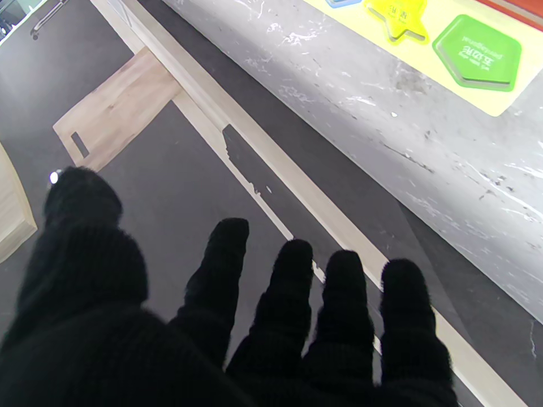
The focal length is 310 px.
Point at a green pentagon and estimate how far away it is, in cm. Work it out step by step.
Pixel: (478, 53)
Edges: (438, 37), (516, 76)
Size in pixels = √((516 - 438)² + (76 - 37)²) = 87 px
Actual size ≈ 4.6 cm
Distance from the camera = focal length × actual size / size in pixels = 310 × 4.6 / 87 = 16.4 cm
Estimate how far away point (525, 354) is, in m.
0.37
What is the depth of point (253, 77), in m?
0.62
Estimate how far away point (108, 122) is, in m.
0.72
